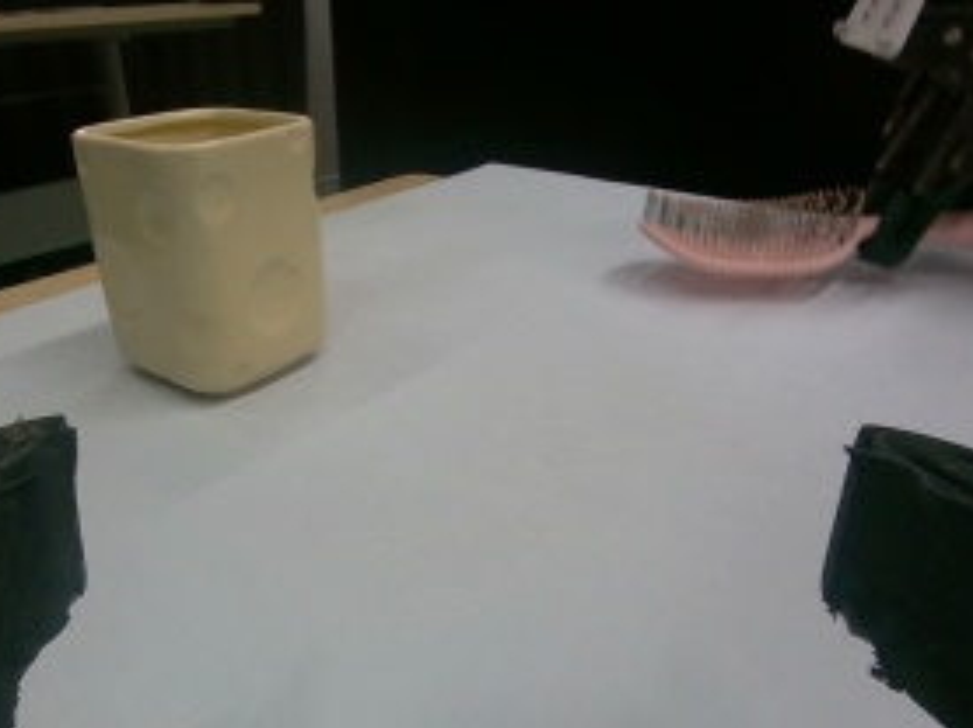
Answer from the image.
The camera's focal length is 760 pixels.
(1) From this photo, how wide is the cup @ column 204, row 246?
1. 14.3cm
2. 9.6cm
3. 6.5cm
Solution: 2
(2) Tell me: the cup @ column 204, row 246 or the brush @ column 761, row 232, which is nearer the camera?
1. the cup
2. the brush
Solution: 1
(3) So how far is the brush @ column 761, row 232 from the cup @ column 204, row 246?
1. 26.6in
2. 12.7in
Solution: 2
